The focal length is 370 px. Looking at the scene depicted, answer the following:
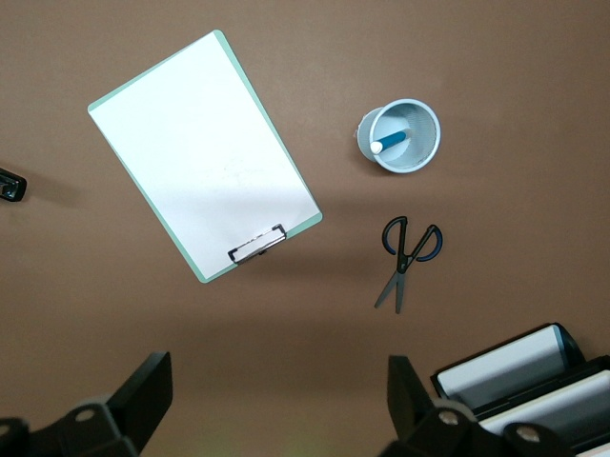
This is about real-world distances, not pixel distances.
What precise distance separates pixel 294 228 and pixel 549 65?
44.9 cm

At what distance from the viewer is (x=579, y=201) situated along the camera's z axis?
588 millimetres

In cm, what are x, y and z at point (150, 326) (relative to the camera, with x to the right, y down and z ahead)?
(-25.9, 15.8, 60.4)

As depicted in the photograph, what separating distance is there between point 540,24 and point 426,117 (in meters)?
0.246

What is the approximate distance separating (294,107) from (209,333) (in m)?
0.388

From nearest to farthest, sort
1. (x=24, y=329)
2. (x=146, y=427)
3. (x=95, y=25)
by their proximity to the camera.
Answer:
(x=146, y=427) < (x=95, y=25) < (x=24, y=329)

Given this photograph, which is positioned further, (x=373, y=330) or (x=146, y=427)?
(x=373, y=330)

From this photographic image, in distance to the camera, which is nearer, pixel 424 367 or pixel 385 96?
pixel 385 96

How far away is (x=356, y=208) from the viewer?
0.574 m

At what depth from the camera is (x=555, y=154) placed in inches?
22.38

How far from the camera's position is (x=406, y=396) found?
0.120 metres

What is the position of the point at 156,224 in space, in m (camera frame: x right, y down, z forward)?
(-0.232, -0.009, 0.566)

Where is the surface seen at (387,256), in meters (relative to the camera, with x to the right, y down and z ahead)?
(0.129, 0.043, 0.594)

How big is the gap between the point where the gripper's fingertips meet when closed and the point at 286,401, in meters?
0.542

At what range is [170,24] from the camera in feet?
1.651

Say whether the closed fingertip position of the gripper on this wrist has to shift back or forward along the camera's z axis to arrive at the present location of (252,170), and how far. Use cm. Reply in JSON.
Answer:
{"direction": "forward", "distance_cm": 38.8}

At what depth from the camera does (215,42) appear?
51.0 centimetres

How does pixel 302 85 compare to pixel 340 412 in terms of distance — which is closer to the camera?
pixel 302 85

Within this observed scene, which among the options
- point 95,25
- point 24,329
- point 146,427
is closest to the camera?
point 146,427

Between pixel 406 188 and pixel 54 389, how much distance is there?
67.5 centimetres

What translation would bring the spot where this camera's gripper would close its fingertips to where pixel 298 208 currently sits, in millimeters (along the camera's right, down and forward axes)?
(-3, -94, 404)

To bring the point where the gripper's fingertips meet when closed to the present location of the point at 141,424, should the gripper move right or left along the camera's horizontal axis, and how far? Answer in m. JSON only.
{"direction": "left", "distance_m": 0.045}

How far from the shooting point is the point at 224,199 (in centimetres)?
56.0

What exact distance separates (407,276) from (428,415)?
514mm

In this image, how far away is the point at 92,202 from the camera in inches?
21.78

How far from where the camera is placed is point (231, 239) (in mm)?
574

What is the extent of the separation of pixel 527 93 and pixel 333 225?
1.150 ft
